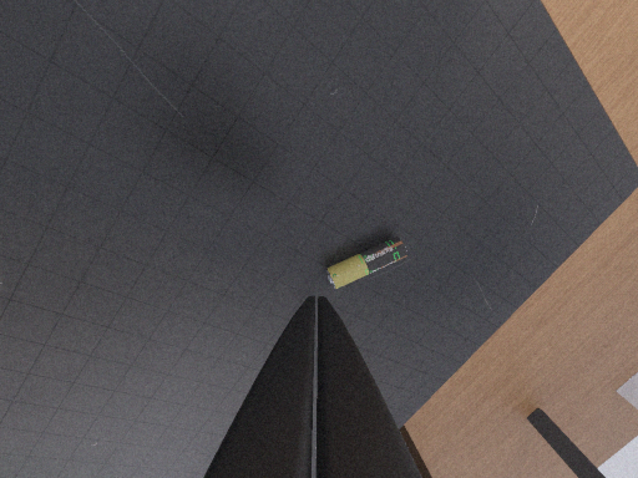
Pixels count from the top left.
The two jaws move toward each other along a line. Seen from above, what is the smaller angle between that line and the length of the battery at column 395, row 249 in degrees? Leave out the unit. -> 20
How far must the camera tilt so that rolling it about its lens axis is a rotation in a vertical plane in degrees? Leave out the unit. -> 57
